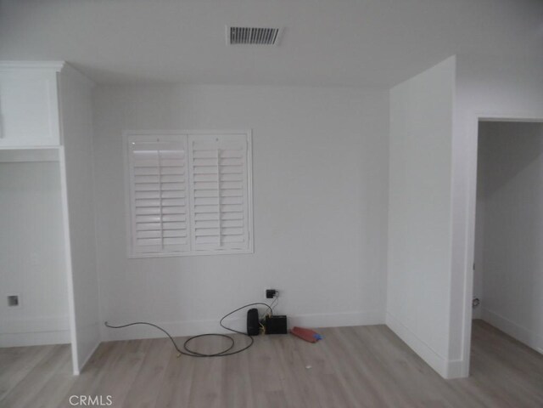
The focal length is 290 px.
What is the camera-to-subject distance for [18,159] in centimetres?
269

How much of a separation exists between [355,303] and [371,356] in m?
0.62

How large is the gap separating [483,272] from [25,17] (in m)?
4.50

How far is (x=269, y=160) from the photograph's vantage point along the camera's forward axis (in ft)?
9.86

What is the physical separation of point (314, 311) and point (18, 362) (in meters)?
2.76

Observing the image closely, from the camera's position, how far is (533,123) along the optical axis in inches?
108

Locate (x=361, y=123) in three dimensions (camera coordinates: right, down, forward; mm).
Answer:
(949, -842, 3078)

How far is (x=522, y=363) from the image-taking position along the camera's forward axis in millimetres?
2514

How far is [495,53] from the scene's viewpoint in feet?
7.32

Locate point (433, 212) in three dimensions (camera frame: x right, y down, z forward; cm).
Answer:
(137, 7, 248)

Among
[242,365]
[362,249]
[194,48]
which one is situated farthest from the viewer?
[362,249]

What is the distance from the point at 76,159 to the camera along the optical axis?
2.49m

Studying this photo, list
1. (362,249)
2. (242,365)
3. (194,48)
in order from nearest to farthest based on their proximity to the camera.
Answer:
(194,48) → (242,365) → (362,249)

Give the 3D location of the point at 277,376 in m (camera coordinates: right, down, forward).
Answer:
(0.04, 1.39, 2.35)

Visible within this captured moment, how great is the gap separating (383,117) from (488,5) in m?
1.48

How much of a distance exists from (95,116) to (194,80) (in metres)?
1.02

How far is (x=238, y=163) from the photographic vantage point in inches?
117

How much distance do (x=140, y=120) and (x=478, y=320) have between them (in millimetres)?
4215

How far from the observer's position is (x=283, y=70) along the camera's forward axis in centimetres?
253

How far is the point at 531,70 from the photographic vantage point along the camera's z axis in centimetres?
231

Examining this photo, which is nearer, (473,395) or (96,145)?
(473,395)

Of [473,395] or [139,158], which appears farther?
[139,158]

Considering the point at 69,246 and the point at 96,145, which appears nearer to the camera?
the point at 69,246
